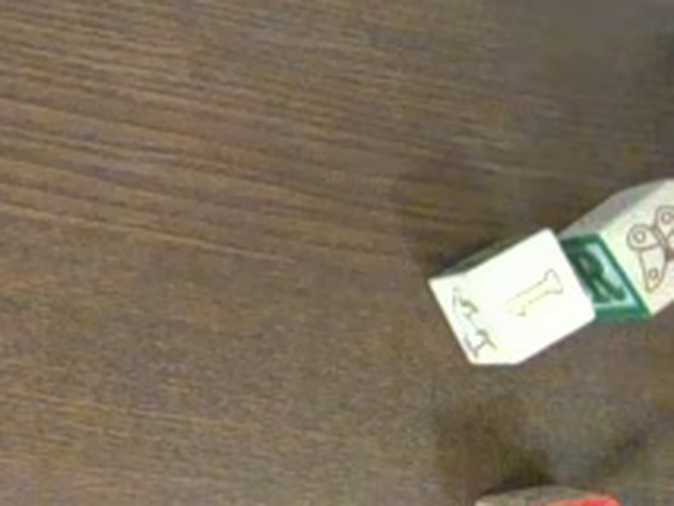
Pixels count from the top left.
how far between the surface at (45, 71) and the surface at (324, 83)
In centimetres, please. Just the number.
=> 8.9
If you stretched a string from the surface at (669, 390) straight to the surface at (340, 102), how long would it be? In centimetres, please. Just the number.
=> 14.3
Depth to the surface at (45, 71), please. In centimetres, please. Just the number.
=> 31.1
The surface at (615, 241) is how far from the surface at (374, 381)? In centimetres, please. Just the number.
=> 8.1
